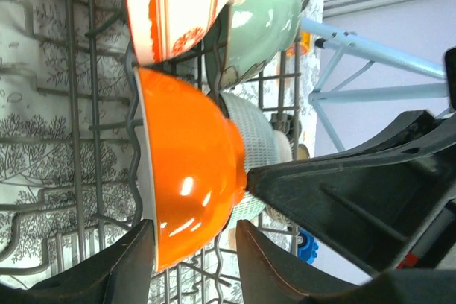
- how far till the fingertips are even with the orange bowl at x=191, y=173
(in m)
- 0.017 m
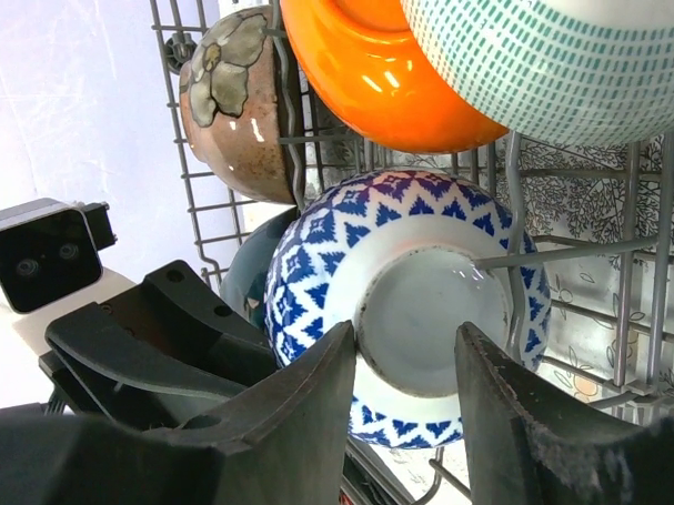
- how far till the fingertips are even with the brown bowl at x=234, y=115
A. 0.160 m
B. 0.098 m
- A.
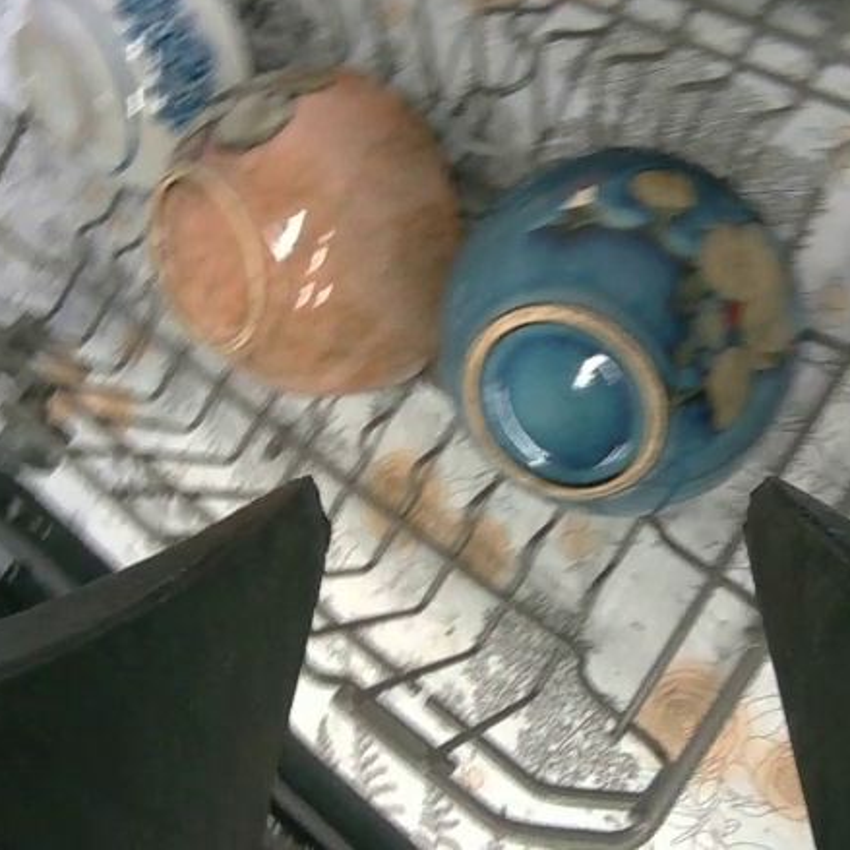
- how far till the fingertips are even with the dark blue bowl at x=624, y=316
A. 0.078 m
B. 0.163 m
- A.
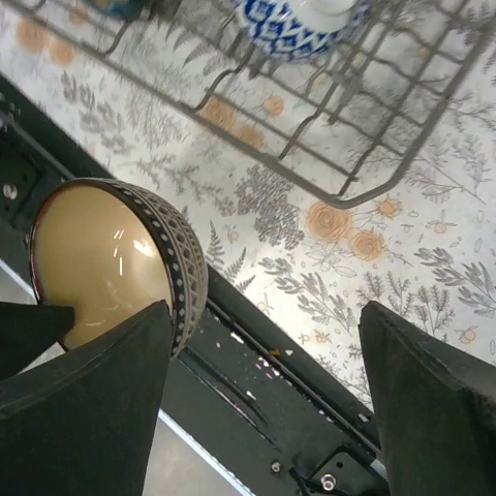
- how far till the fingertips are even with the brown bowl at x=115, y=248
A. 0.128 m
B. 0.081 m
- B.
